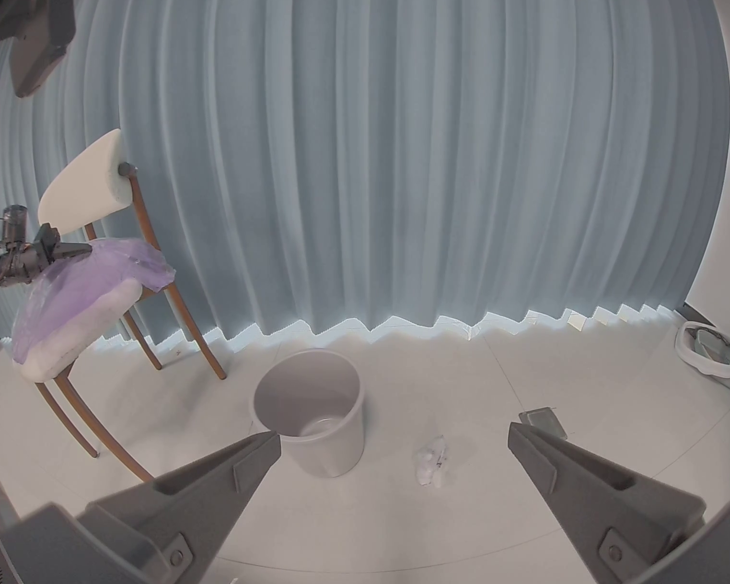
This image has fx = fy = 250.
| point (203, 168) range from camera | 26.3 in |
| point (222, 152) range from camera | 23.5 in |
| point (455, 455) range from camera | 19.5 in |
